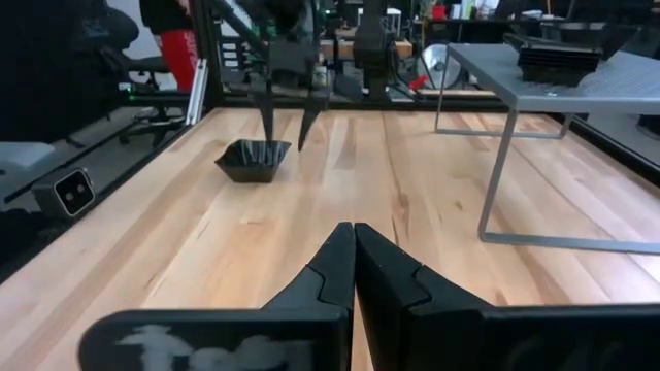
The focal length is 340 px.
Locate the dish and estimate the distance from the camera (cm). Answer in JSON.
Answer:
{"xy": [254, 161], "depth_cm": 47.9}

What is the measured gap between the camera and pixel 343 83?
48.2cm

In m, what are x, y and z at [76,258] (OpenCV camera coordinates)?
(-0.259, 0.074, 0.342)

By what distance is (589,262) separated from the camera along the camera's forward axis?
331mm

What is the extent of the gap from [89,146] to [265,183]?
316.3 cm

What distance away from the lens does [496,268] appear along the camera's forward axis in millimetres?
329

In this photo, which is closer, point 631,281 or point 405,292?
point 405,292

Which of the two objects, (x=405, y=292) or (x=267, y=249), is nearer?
(x=405, y=292)

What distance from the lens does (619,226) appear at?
37.8 cm

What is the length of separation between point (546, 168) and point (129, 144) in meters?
3.203

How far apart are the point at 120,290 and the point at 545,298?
0.385 metres

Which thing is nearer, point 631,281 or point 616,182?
point 631,281

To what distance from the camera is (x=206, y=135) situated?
0.628 m

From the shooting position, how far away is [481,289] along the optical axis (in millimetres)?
306

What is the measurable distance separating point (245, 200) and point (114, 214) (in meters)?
0.158

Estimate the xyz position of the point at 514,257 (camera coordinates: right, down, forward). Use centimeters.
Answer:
(19.1, 7.3, 34.0)

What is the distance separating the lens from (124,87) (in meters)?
0.817

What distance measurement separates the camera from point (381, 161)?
0.522 meters
